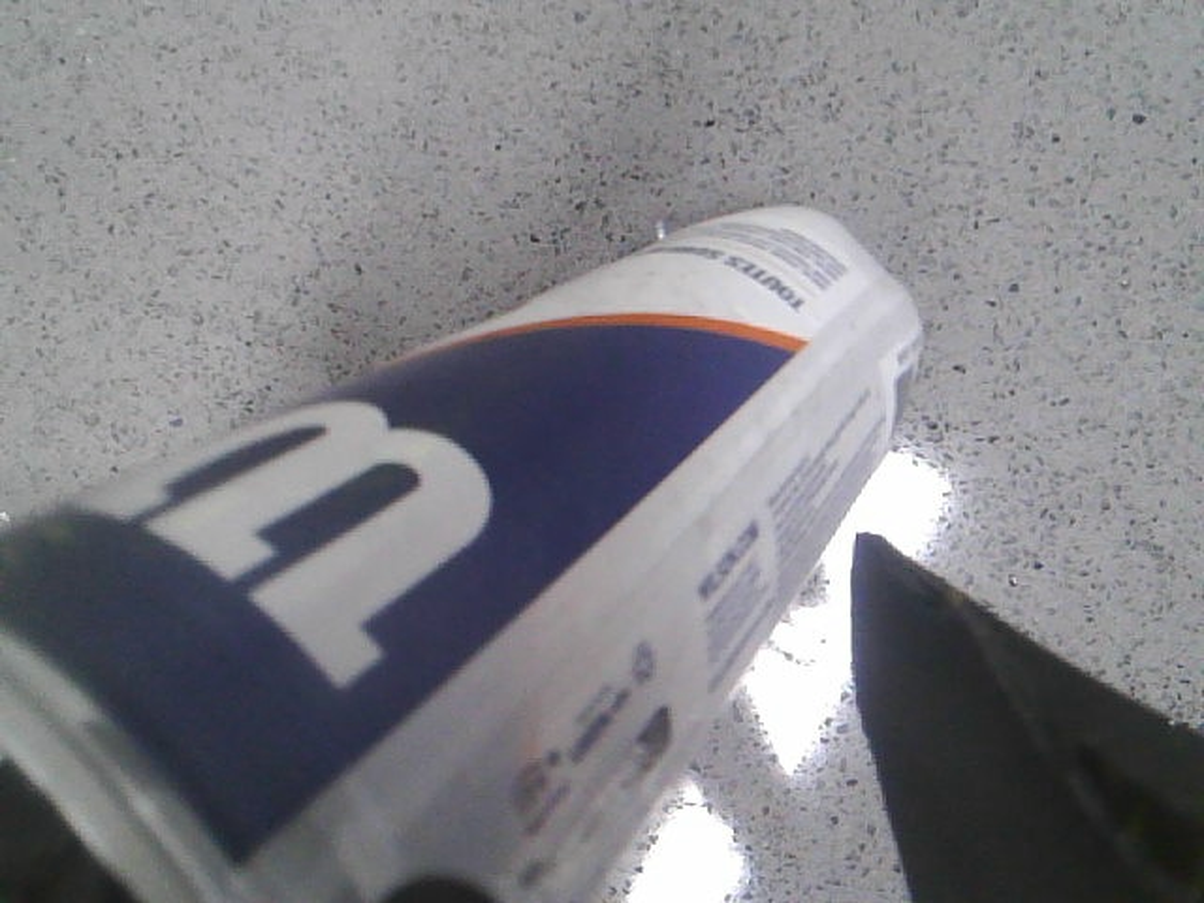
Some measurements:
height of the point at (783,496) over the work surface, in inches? 4.9 in
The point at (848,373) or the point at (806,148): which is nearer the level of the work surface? the point at (806,148)
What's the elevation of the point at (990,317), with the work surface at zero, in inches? 0.0 in
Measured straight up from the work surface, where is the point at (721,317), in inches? 4.6 in
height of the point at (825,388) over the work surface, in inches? 4.2 in
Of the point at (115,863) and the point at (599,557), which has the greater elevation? the point at (115,863)
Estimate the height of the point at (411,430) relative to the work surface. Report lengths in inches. 7.0 in
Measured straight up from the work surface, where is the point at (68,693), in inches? 8.2 in
